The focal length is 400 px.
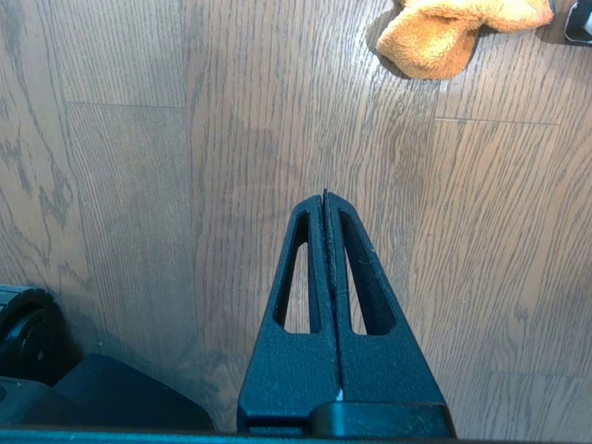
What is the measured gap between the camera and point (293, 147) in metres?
0.407

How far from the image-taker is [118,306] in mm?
485

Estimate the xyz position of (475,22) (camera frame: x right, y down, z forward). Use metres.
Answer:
(0.138, -0.154, 0.305)

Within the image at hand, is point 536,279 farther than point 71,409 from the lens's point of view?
Yes

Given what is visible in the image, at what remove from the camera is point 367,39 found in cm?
36.9

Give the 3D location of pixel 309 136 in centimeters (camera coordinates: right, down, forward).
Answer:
(1.3, -8.6, 40.3)

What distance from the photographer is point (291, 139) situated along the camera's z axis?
404 mm

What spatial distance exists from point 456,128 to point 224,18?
246mm

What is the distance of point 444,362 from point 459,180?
235 mm

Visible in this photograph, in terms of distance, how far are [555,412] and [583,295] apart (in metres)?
0.181

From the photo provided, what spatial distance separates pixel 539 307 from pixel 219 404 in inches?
16.71

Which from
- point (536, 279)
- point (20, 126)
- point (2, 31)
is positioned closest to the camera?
point (2, 31)

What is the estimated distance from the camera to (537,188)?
41.7 cm

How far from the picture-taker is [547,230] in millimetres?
435

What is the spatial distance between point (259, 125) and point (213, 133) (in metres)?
0.049

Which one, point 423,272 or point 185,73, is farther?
point 423,272

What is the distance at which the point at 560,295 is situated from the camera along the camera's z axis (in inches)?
18.37

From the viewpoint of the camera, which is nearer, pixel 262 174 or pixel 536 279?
pixel 262 174

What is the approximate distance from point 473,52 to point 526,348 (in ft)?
1.184

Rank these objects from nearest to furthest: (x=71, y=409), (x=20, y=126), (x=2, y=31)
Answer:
(x=71, y=409) < (x=2, y=31) < (x=20, y=126)

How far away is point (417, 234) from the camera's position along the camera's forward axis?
0.435 metres

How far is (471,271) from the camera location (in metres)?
0.450

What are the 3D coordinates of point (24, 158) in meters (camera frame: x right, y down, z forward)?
(-0.295, -0.069, 0.424)
